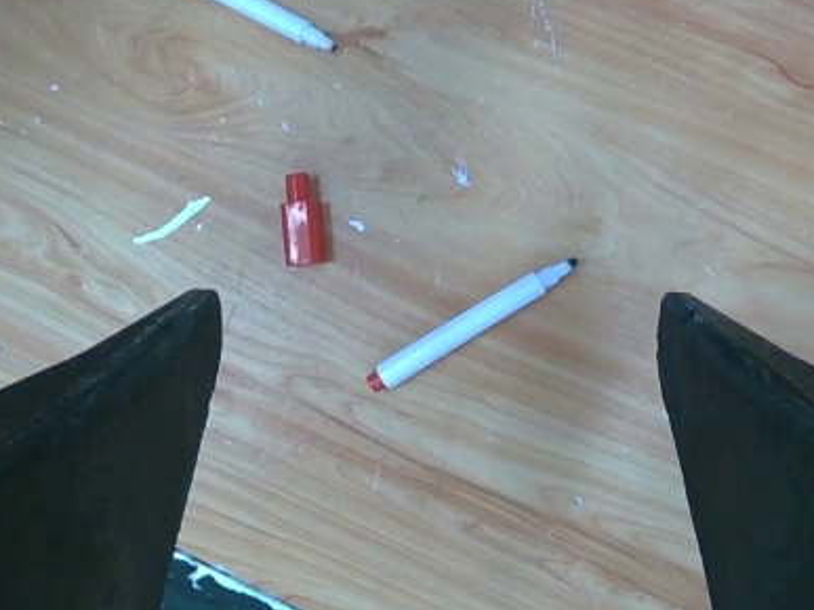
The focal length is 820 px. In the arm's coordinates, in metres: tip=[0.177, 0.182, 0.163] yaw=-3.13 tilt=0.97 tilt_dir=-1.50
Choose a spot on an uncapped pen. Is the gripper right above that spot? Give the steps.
Uncapped pen: at (472, 324)
Going straight down, the gripper lands at: (463, 299)
Offset right in the image: about 0.004 m
Offset up in the image: about -0.009 m
Image right, in the arm's axes = (cos(yaw), sin(yaw)) = (cos(-3.13), sin(-3.13)) = (-1.000, -0.012)
Image up, in the arm's axes = (-sin(yaw), cos(yaw)) = (0.012, -1.000)
Move = offset right * image right + offset up * image up = 0.004 * (-1.000, -0.012) + (-0.009) * (0.012, -1.000) = (-0.004, 0.009) m
New position = tip + move = (0.177, 0.182) + (-0.004, 0.009) = (0.173, 0.191) m
Length of the move = sqrt((-0.004)^2 + 0.009^2) = 0.010 m
Lined up (within 0.02 m)? 0.010 < 0.02, so yes
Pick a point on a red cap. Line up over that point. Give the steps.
Red cap: at (299, 219)
Going straight down, the gripper lands at: (463, 299)
Offset right in the image: about -0.059 m
Offset up in the image: about 0.029 m
Image right, in the arm's axes = (cos(yaw), sin(yaw)) = (cos(-3.13), sin(-3.13)) = (-1.000, -0.012)
Image up, in the arm's axes = (-sin(yaw), cos(yaw)) = (0.012, -1.000)
Move = offset right * image right + offset up * image up = -0.059 * (-1.000, -0.012) + 0.029 * (0.012, -1.000) = (0.059, -0.028) m
New position = tip + move = (0.177, 0.182) + (0.059, -0.028) = (0.236, 0.154) m
Length of the move = sqrt(0.059^2 + (-0.028)^2) = 0.065 m
Lined up before moving (within 0.02 m)? 0.065 >= 0.02, so no
